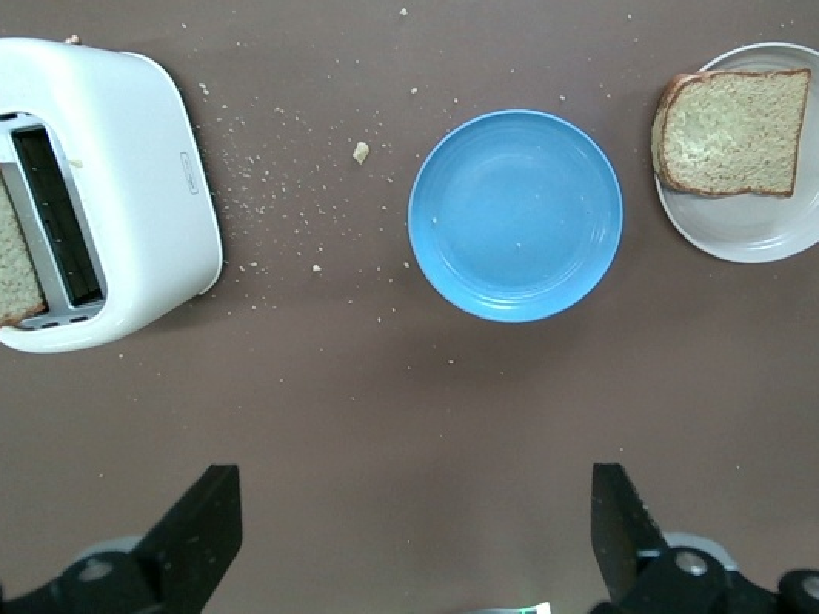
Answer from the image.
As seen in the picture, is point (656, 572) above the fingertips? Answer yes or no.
No.

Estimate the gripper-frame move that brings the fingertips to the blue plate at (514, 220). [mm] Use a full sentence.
The hand-frame displacement from the fingertips to the blue plate at (514, 220) is 65 mm right, 55 mm up and 410 mm forward.

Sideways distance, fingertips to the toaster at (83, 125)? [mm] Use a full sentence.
The horizontal offset in the image from the tool tip to the toaster at (83, 125) is 244 mm left.

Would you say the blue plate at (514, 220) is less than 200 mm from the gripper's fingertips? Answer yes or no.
no

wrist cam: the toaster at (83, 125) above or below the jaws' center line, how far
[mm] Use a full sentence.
Looking through the wrist camera, the vertical separation between the gripper's forward line and the toaster at (83, 125) is 127 mm up.

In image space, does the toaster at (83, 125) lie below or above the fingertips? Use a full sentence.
The toaster at (83, 125) appears above the fingertips in the photo.

